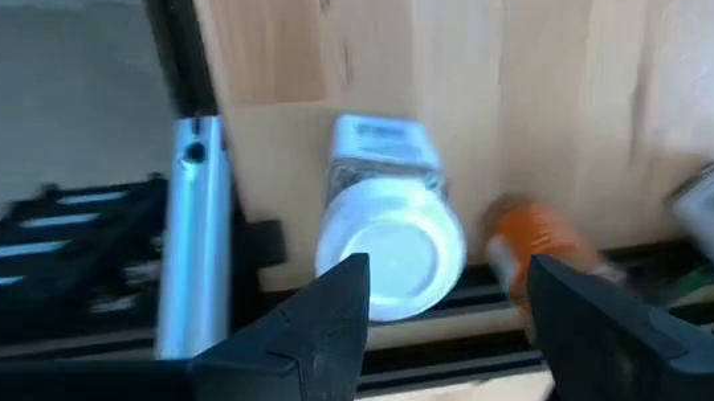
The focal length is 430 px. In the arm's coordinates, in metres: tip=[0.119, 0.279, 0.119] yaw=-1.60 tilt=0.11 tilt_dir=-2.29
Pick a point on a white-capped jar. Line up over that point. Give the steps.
White-capped jar: pixel (388, 241)
Going straight down, the gripper lands at: (441, 229)
Error right in the picture ≈ -0.016 m
Error up in the picture ≈ -0.005 m
Picture right, in the arm's axes = (cos(yaw), sin(yaw)) = (cos(-1.60), sin(-1.60)) = (-0.029, -1.000)
Picture up, in the arm's axes = (-sin(yaw), cos(yaw)) = (1.000, -0.029)
Move = error right * picture right + error up * picture up = -0.016 * (-0.029, -1.000) + (-0.005) * (1.000, -0.029) = (-0.005, 0.016) m
New position = tip + move = (0.119, 0.279) + (-0.005, 0.016) = (0.114, 0.295) m
Length of the move = sqrt((-0.005)^2 + 0.016^2) = 0.017 m
Lined up before the move (within 0.02 m)? 0.017 < 0.02, so yes
